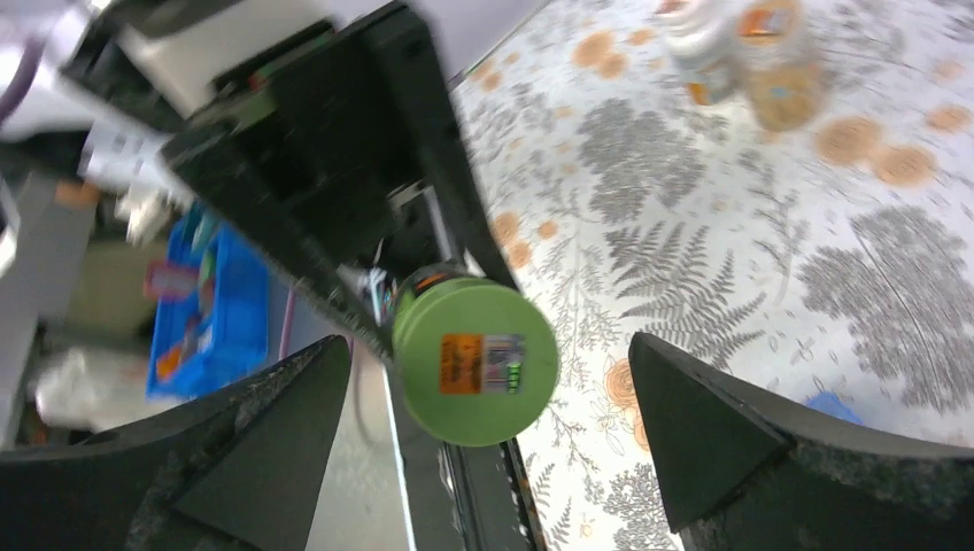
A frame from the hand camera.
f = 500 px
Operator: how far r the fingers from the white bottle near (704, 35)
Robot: I estimate 0.328 m.
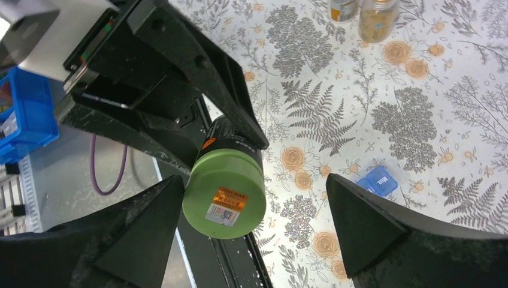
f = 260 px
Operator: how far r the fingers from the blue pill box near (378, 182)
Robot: I estimate 0.293 m.
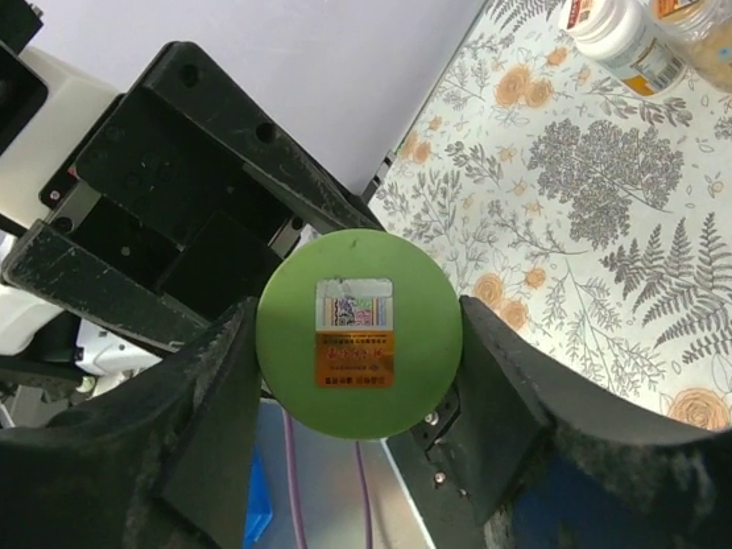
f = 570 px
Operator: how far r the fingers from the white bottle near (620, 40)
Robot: I estimate 0.349 m.
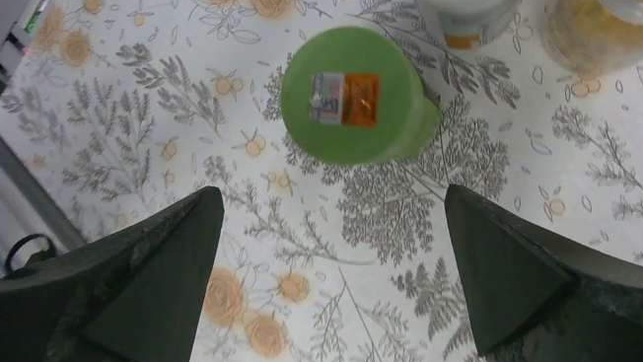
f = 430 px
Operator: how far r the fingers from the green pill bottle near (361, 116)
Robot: I estimate 0.029 m.
